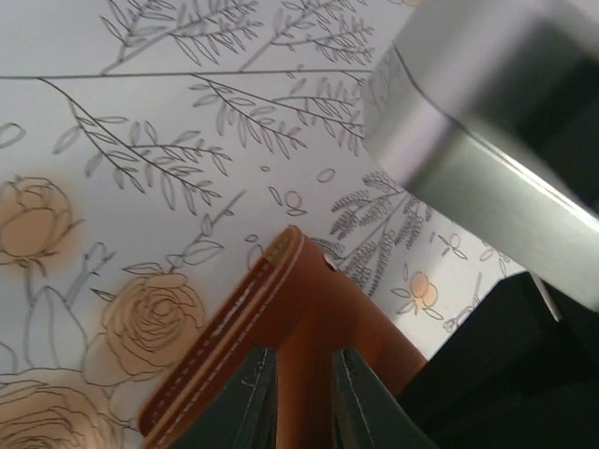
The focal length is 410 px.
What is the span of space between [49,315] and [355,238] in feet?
0.319

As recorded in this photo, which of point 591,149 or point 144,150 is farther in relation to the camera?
point 144,150

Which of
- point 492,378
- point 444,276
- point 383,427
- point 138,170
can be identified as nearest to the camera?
point 383,427

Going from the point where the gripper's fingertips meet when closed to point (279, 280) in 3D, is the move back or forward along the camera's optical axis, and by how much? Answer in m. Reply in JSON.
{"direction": "forward", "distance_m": 0.018}

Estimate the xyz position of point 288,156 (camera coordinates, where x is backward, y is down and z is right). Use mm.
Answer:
(-134, -22, -4)

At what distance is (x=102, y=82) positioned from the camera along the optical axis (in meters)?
0.105

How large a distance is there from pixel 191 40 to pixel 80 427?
0.108 m

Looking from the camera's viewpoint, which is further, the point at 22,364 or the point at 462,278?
the point at 462,278

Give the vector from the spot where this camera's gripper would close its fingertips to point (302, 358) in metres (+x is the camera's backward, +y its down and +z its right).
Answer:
(-0.018, 0.003, -0.001)

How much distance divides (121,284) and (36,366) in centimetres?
2.6

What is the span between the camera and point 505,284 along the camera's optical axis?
0.094 metres

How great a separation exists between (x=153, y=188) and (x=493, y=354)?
93mm

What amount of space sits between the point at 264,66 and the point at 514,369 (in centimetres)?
10.9

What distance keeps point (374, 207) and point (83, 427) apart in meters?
0.114

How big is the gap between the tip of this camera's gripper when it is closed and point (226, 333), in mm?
28

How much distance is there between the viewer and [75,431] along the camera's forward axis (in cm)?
9.9

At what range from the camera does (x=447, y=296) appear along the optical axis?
0.572 ft

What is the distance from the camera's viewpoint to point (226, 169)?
0.123 meters

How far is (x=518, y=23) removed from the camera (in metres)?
0.034

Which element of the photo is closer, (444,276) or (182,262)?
(182,262)

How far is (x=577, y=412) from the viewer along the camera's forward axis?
0.066m

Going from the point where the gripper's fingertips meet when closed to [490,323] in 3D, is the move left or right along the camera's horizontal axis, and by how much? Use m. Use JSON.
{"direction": "right", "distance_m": 0.042}

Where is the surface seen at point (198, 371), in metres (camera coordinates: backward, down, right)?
(-0.107, 0.039, -0.027)

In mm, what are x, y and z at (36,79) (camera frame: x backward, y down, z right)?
(-97, -35, -64)

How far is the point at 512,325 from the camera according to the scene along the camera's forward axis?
3.38 inches

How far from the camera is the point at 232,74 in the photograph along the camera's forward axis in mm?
125

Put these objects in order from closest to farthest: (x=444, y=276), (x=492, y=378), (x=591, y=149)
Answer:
(x=591, y=149)
(x=492, y=378)
(x=444, y=276)
